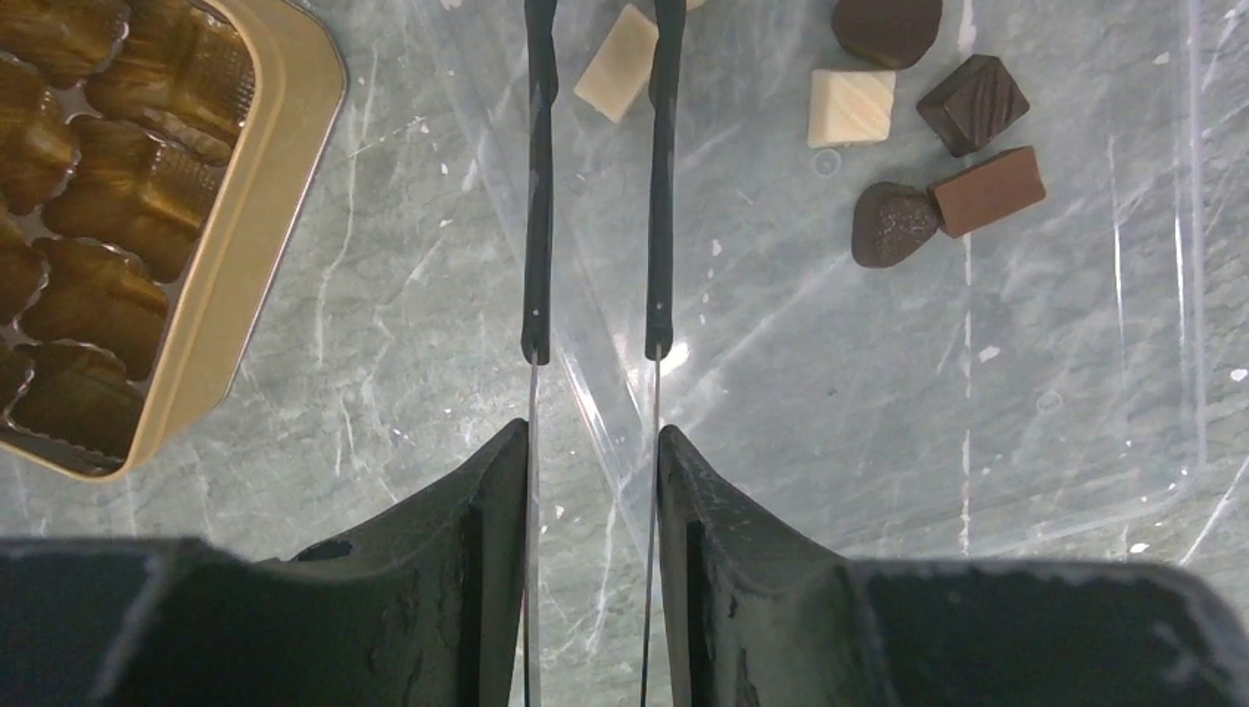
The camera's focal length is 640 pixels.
Query: Is a left pan the correct fix for the golden compartmented tray located at (280, 192) being off-centre?
1) no 2) yes
Result: 2
Query: Suppose a robot must pull the dark dome, not push it, so it lines up with the image centre. Which side of the dark dome should the gripper hold, right or left?
1) left 2) right
Result: 1
Query: If every pixel's y were replaced by height minus y, which side would the dark dome land on, left or right?
1) right 2) left
Result: 1
